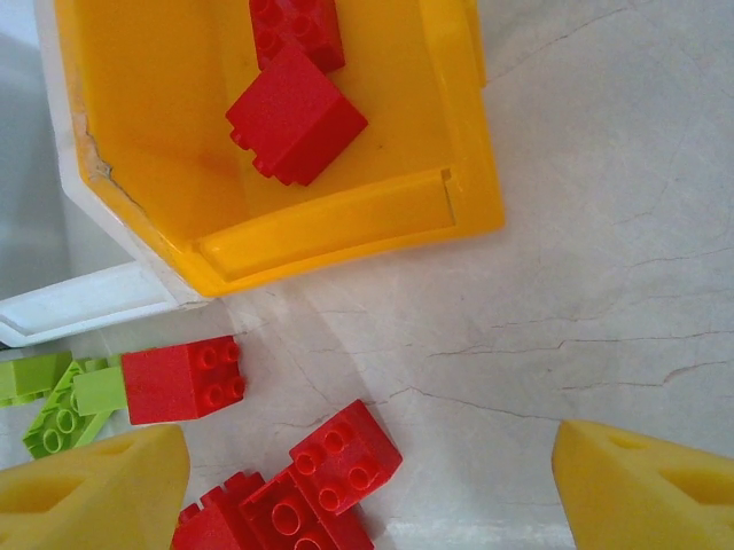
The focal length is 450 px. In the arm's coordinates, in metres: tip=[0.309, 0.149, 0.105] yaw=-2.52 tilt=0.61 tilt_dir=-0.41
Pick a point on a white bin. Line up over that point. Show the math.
White bin: at (82, 304)
Going straight down, the gripper lands at: (446, 374)
Gap right in the picture ≈ -0.151 m
Gap up in the picture ≈ 0.029 m
Picture right, in the arm's axes = (cos(yaw), sin(yaw)) = (cos(-2.52), sin(-2.52)) = (-0.813, -0.582)
Picture up, in the arm's axes = (-sin(yaw), cos(yaw)) = (0.582, -0.813)
Move = gap right × picture right + gap up × picture up = -0.151 × (-0.813, -0.582) + 0.029 × (0.582, -0.813) = (0.140, 0.064) m
New position = tip + move = (0.309, 0.149) + (0.140, 0.064) = (0.449, 0.213) m
Distance to move = √(0.140² + 0.064²) = 0.154 m
Lined up to begin with (within 0.02 m)? 0.154 ≥ 0.02, so no
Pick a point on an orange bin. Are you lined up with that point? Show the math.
Orange bin: at (344, 224)
Going straight down, the gripper lands at: (446, 374)
Gap right in the picture ≈ -0.025 m
Gap up in the picture ≈ 0.056 m
Picture right, in the arm's axes = (cos(yaw), sin(yaw)) = (cos(-2.52), sin(-2.52)) = (-0.813, -0.582)
Picture up, in the arm's axes = (-sin(yaw), cos(yaw)) = (0.582, -0.813)
Move = gap right × picture right + gap up × picture up = -0.025 × (-0.813, -0.582) + 0.056 × (0.582, -0.813) = (0.053, -0.031) m
New position = tip + move = (0.309, 0.149) + (0.053, -0.031) = (0.362, 0.118) m
Distance to move = √(0.053² + (-0.031)²) = 0.061 m
Lined up (within 0.02 m)? 0.061 ≥ 0.02, so no
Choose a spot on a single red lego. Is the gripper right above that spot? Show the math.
Single red lego: at (184, 378)
Going straight down, the gripper lands at: (446, 374)
Gap right in the picture ≈ -0.103 m
Gap up in the picture ≈ -0.001 m
Picture right, in the arm's axes = (cos(yaw), sin(yaw)) = (cos(-2.52), sin(-2.52)) = (-0.813, -0.582)
Picture up, in the arm's axes = (-sin(yaw), cos(yaw)) = (0.582, -0.813)
Move = gap right × picture right + gap up × picture up = -0.103 × (-0.813, -0.582) + (-0.001) × (0.582, -0.813) = (0.083, 0.061) m
New position = tip + move = (0.309, 0.149) + (0.083, 0.061) = (0.392, 0.210) m
Distance to move = √(0.083² + 0.061²) = 0.103 m
Lined up (within 0.02 m)? 0.103 ≥ 0.02, so no
